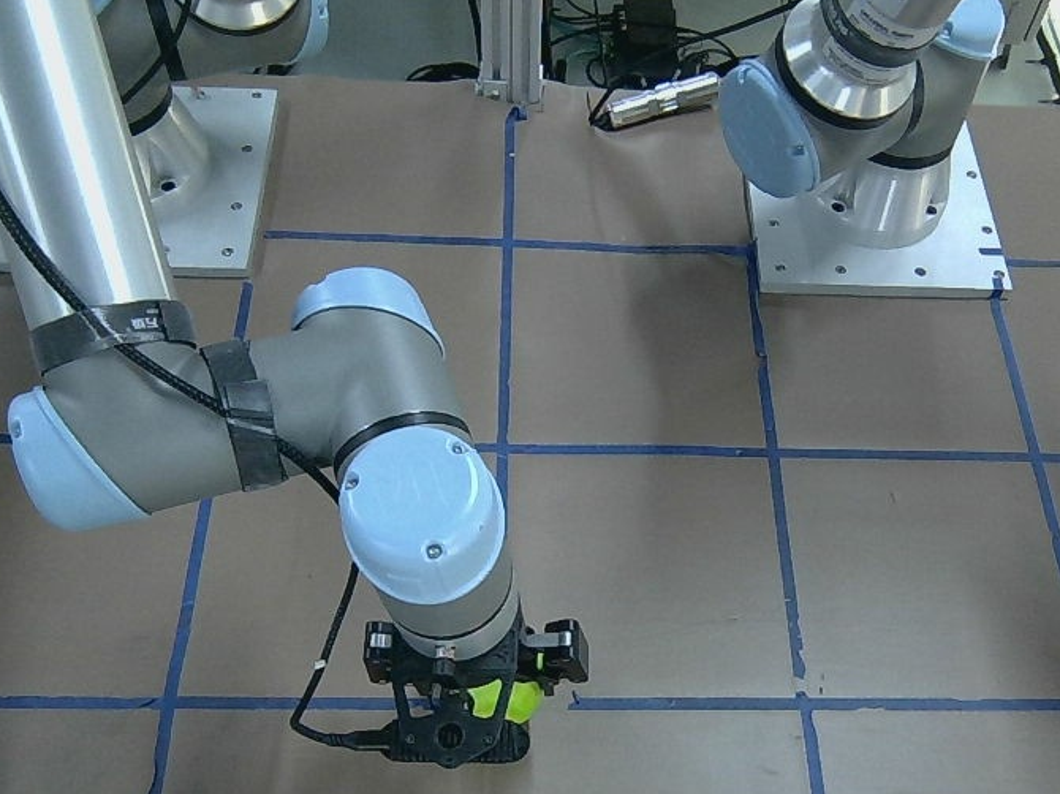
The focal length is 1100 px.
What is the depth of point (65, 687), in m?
0.841
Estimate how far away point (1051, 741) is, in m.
0.860
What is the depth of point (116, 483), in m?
0.550
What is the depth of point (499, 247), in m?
1.090
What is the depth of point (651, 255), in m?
1.093
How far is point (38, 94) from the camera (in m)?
0.534
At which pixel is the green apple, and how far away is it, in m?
(486, 695), 0.649 m
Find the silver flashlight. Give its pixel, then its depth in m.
(665, 98), 1.186 m
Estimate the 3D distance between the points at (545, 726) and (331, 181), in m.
0.628
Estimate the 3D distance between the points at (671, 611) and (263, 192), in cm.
59.8
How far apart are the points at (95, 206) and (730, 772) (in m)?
0.569
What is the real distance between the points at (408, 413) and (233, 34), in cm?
54.1
